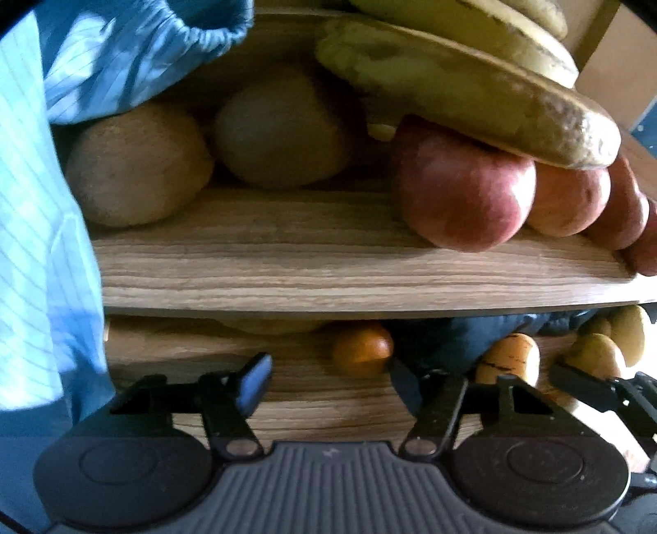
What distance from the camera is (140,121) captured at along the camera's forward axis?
0.083m

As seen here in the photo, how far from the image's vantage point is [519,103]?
61 mm

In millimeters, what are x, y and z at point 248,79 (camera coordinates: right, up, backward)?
(-32, 76, -94)

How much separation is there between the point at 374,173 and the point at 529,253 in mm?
92

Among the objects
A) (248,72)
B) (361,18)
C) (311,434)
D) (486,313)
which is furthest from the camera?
(311,434)

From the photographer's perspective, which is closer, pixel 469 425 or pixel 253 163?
pixel 253 163

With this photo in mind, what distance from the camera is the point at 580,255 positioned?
143 mm

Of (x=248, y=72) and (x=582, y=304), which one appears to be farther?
(x=582, y=304)

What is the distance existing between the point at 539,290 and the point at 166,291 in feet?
0.559

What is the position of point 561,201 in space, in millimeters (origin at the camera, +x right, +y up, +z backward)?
(110, 36, -110)

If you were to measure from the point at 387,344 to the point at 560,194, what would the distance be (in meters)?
0.114

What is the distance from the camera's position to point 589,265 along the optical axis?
0.142m

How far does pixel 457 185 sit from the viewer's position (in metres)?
0.087

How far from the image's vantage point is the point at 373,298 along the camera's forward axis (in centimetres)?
11.4

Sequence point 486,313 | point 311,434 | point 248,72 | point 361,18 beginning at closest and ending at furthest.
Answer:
point 361,18 < point 248,72 < point 486,313 < point 311,434

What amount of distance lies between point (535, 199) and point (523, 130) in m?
0.071

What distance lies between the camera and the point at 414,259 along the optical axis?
123 mm

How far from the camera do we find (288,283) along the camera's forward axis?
0.112 m

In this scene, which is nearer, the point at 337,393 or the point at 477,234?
the point at 477,234

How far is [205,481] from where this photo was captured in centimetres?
4.6

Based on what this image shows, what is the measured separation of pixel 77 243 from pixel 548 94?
15.2 centimetres

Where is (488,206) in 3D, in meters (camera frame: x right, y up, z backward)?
(0.051, 0.023, -0.087)
